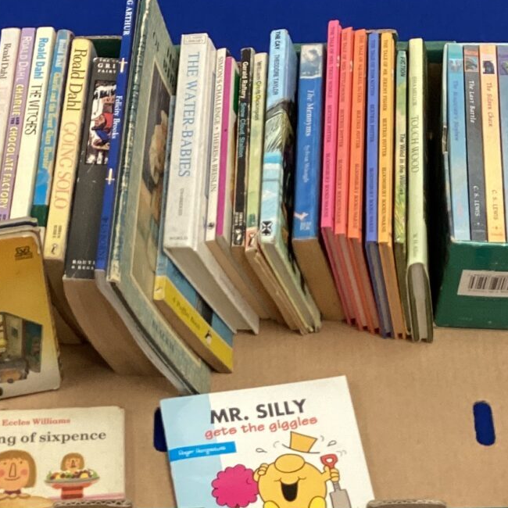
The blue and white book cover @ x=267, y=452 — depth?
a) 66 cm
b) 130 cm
b
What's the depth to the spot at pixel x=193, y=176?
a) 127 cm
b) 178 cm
a
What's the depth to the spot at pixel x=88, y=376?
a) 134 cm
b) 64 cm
a
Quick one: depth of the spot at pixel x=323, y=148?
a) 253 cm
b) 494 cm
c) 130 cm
c
